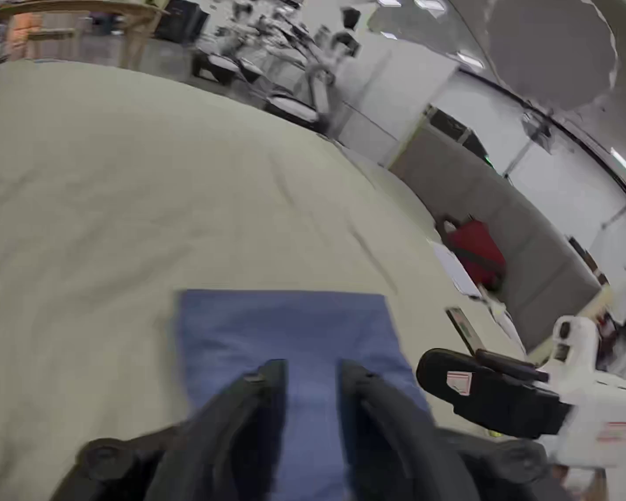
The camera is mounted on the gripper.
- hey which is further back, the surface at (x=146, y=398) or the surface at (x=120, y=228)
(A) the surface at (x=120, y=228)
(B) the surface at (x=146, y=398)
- A
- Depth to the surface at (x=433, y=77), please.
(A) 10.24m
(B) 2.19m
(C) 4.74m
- B
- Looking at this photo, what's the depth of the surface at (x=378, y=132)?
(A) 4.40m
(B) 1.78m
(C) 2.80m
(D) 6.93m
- C
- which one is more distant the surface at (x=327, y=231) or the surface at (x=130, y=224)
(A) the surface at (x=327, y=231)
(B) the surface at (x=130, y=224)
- A
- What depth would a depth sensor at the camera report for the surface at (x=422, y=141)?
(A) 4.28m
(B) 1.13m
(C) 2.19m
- B
